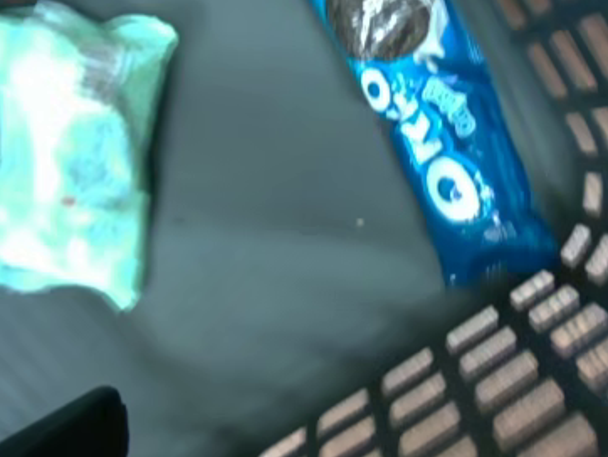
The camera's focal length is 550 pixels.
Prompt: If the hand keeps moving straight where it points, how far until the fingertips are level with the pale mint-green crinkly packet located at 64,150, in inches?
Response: 5.7

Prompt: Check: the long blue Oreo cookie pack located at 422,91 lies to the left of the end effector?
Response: no

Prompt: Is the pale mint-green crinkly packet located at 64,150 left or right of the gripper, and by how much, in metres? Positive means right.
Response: -0.128

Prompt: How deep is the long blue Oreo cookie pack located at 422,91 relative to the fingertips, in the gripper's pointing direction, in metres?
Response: 0.163

